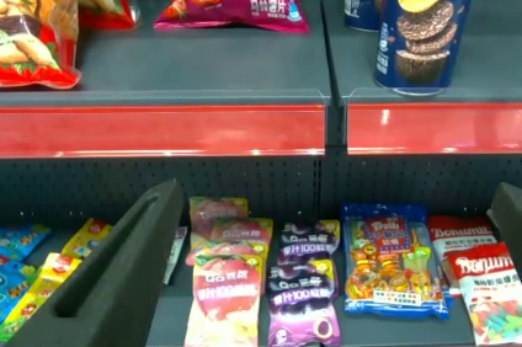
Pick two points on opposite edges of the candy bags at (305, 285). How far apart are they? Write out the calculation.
True size: about 11.4 cm
Opposite edges: (267, 286), (336, 285)
Size in the image = sqrt((336 - 267)^2 + (286 - 285)^2) = 69 px
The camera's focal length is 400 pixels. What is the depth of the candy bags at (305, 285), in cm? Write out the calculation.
Distance from the camera = focal length * true size / size in the image = 400 * 11.4 / 69 = 66.1 cm
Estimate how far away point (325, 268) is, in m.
0.682
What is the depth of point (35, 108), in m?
0.317
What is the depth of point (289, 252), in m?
0.713
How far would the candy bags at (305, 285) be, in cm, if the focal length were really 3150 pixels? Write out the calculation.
Distance from the camera = focal length * true size / size in the image = 3150 * 11.4 / 69 = 520.4 cm
